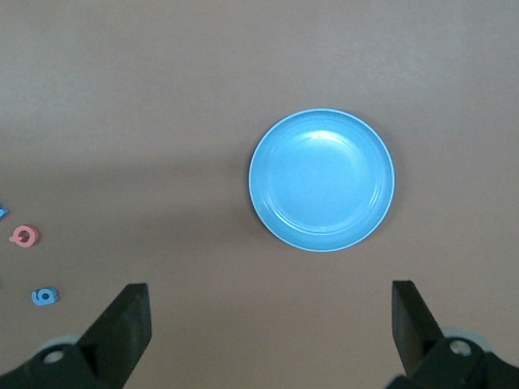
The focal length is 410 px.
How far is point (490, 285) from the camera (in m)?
0.585
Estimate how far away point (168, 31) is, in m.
0.574
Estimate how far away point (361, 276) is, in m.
0.592
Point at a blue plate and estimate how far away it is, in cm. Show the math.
Location: (321, 168)
Edge pixels: (249, 180), (394, 180)
Span in the image = 394 - 249 = 145 px
Real span: about 19.7 cm
Depth = focal length * real span / span in the image = 410 * 19.7 / 145 = 55.7 cm
